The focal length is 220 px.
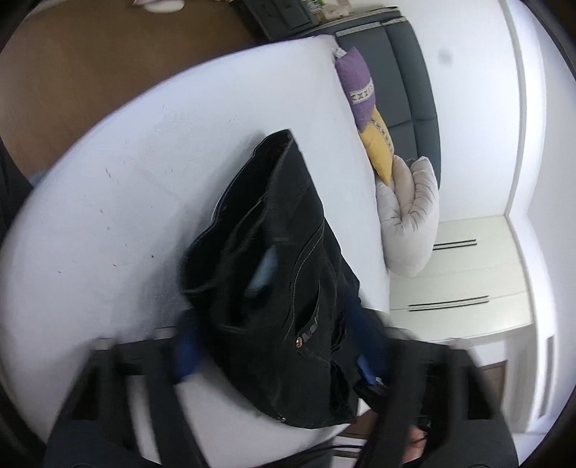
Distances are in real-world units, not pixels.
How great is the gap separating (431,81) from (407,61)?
0.310 meters

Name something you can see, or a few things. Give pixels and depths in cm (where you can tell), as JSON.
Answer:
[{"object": "grey sofa", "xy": [410, 79], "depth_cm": 122.4}, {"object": "yellow cushion", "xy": [380, 151], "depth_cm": 118.2}, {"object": "purple cushion", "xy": [356, 86], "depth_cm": 86.7}, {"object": "white tabletop", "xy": [108, 202]}, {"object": "pale padded pillow", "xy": [410, 223], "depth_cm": 119.5}]

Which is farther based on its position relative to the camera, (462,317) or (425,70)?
(462,317)

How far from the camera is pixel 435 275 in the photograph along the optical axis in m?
2.317

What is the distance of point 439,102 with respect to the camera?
4.381 feet

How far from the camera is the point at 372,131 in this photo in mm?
1155

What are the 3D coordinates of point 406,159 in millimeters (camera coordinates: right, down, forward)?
(1159, -691, 1774)

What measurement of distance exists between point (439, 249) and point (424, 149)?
1485 millimetres

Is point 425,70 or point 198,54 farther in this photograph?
point 425,70

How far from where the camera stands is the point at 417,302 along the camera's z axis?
2281mm

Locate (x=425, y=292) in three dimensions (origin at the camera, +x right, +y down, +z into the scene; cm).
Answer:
(177.2, 73.7, 228.3)

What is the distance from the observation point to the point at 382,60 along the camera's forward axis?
1176mm

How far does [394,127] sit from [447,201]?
4.039ft

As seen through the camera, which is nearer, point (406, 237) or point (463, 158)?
point (406, 237)

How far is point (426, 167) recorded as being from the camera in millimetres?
1468

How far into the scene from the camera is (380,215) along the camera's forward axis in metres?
1.291

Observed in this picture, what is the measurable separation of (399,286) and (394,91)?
7.255 ft

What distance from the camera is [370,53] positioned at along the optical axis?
115.5cm
